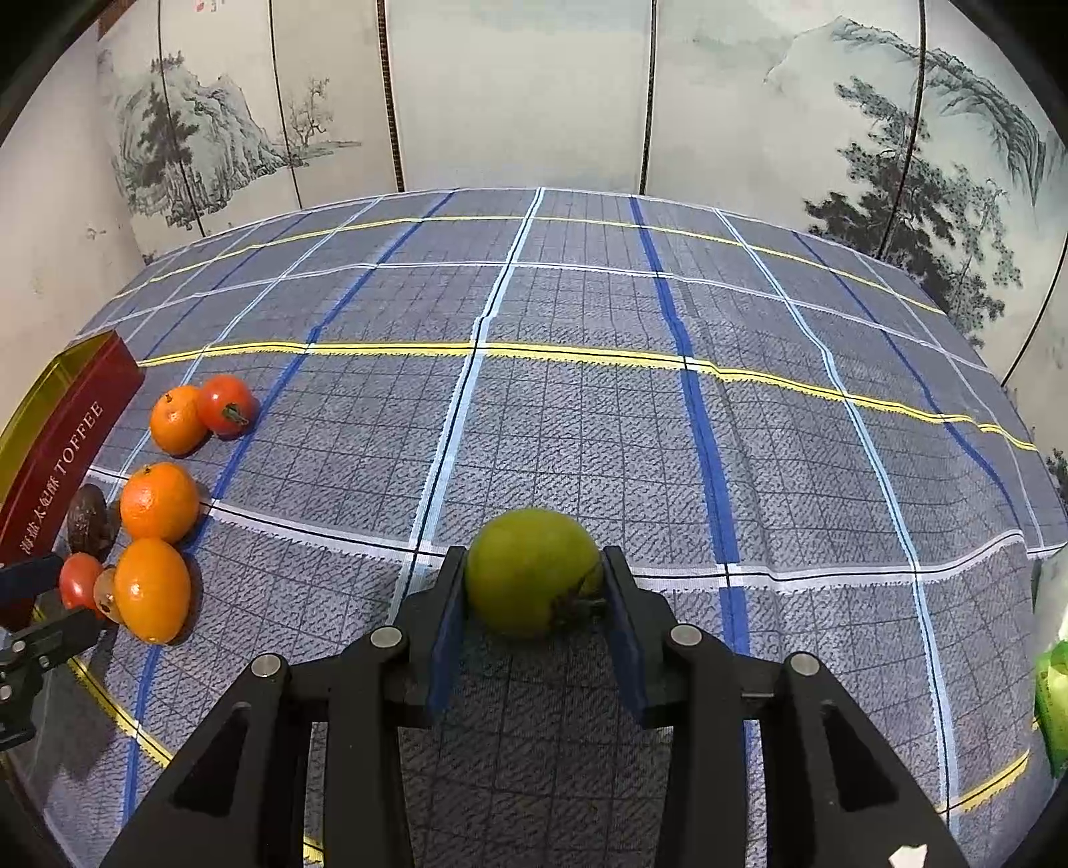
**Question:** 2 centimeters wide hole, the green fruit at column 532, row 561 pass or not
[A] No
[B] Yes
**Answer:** [A]

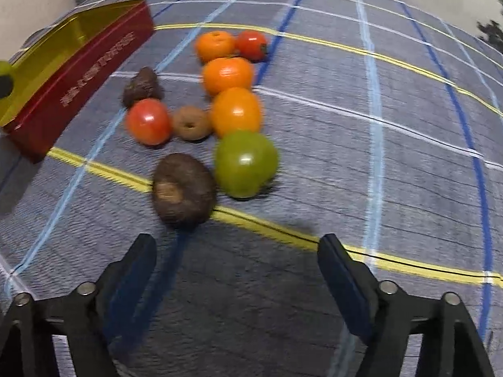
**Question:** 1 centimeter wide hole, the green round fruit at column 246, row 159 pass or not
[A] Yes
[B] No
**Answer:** [B]

